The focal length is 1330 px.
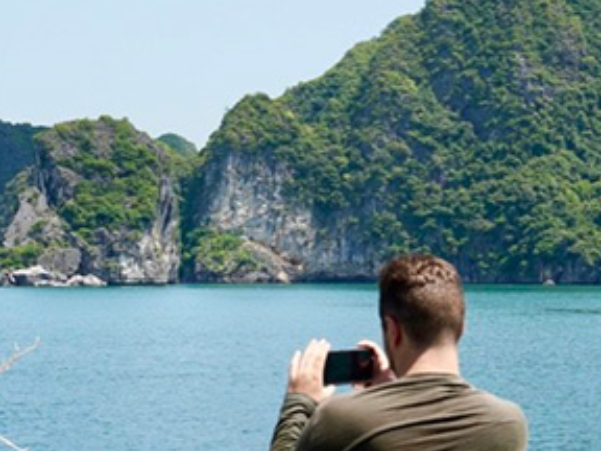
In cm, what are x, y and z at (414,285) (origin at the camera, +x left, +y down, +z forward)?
(-23, 12, 270)

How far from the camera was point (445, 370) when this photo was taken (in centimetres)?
269

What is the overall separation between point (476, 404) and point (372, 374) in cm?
27

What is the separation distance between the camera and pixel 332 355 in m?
2.82

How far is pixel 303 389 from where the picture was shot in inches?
110

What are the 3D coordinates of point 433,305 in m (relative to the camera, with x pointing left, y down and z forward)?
(-0.27, 0.16, 2.69)

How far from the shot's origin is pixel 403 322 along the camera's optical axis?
2709 millimetres

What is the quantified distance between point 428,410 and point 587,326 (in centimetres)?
7388

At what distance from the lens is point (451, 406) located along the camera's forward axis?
2.60m

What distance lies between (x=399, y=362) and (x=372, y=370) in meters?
0.09

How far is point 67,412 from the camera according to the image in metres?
37.8

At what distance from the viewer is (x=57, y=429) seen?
34277 millimetres

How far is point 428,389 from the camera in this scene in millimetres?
2622

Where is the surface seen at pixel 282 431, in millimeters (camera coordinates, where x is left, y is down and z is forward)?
(36, 422, 2748)

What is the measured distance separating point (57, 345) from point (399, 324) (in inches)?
2504

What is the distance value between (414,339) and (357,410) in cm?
23

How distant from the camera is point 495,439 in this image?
261 cm

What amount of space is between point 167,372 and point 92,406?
10.7 meters
